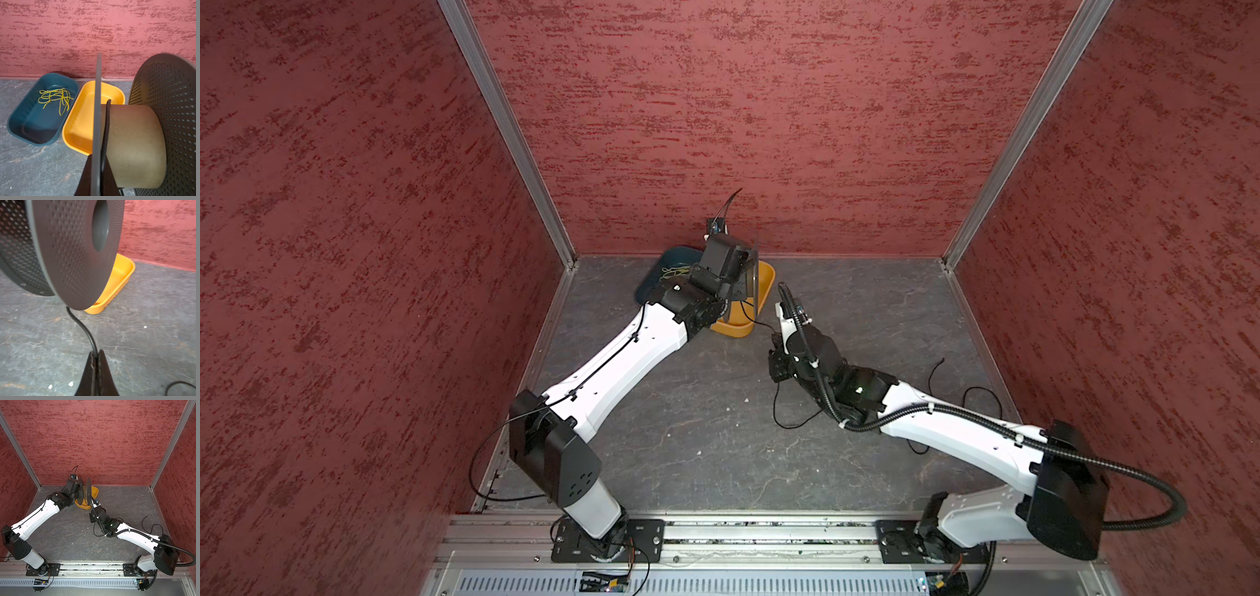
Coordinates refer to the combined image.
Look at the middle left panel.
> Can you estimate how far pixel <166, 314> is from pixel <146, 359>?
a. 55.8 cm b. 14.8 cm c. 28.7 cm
b
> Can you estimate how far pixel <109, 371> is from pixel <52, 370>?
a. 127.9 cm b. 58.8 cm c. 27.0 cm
c
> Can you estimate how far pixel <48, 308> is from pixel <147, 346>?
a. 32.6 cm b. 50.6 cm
a
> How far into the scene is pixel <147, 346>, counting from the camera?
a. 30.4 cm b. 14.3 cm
a
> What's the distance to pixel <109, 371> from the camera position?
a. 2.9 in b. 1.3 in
a
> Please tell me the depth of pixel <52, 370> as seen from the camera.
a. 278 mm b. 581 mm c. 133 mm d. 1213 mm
a
